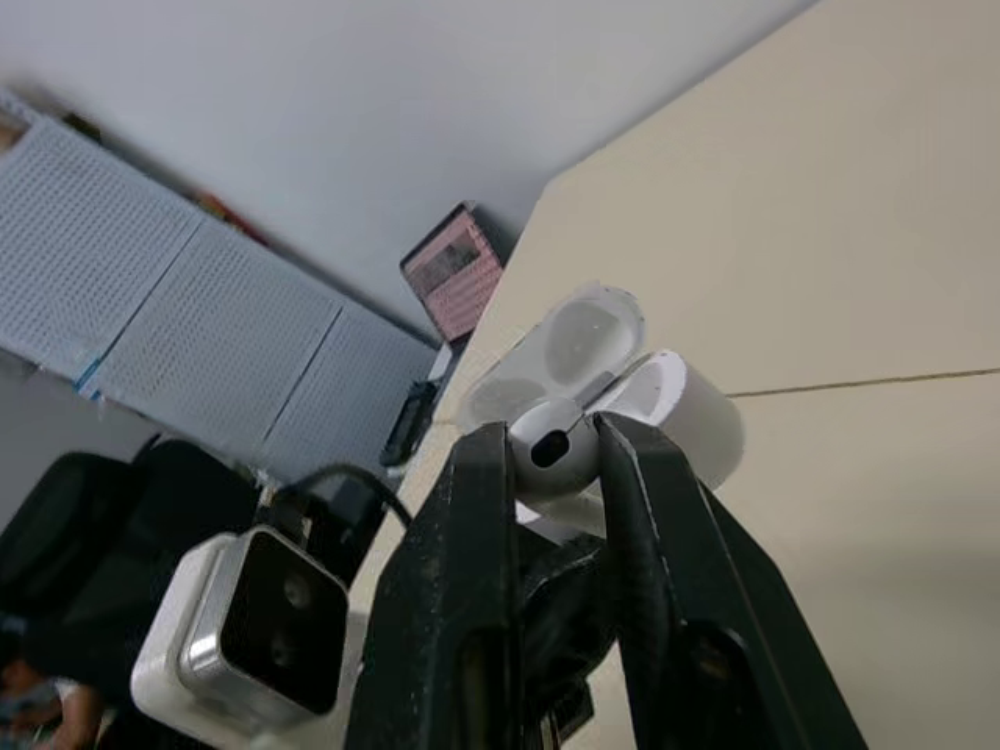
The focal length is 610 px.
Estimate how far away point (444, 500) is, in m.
0.076
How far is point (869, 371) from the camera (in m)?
0.295
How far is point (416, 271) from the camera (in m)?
1.244
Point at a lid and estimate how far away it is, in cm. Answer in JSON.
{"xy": [591, 335], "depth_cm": 13.2}
